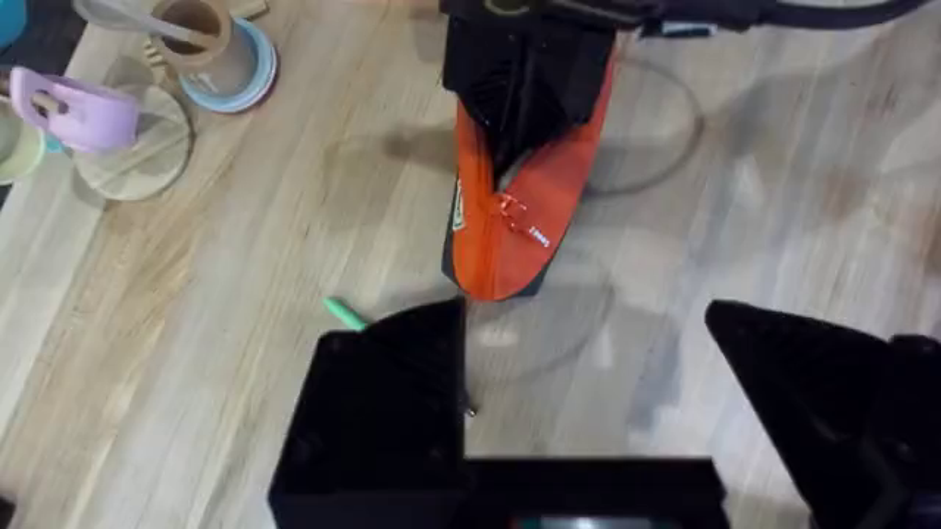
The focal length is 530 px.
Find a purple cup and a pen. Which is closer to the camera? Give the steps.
Purple cup: at (74, 109), depth ~ 33.4 cm
Pen: at (346, 312), depth ~ 41.4 cm
Comparison: 33.4 < 41.4
Answer: purple cup
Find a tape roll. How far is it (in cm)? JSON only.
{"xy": [222, 60], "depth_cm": 39.7}
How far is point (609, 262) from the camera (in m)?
0.412
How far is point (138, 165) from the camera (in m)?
0.442
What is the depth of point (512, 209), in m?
0.331
